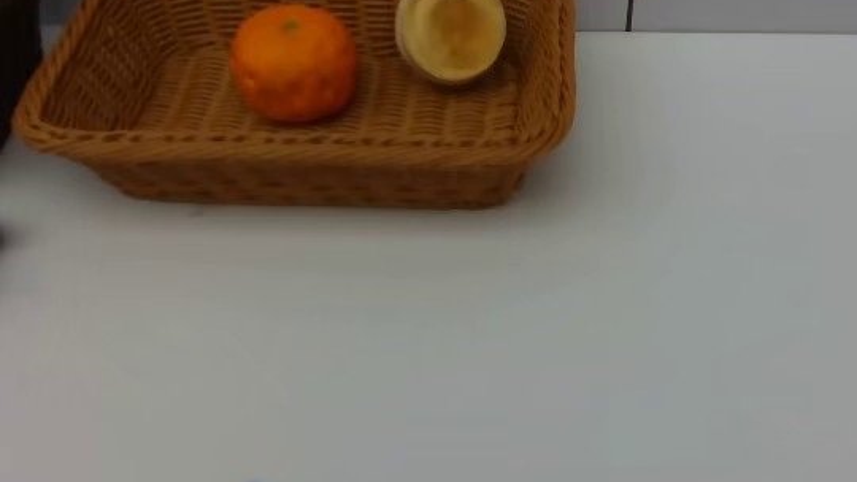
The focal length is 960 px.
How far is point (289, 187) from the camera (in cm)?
54.1
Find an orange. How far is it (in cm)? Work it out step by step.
Position in the image: (294, 51)
Endpoints: (230, 64), (356, 64)
Size in pixels = 356 - 230 = 126 px
True size ≈ 7.4 cm
Distance from the camera = focal length · true size / size in pixels = 960 · 7.4 / 126 = 56.4 cm
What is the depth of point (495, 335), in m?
0.495
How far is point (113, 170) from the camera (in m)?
0.524
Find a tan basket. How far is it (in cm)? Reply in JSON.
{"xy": [132, 99], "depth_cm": 61.2}
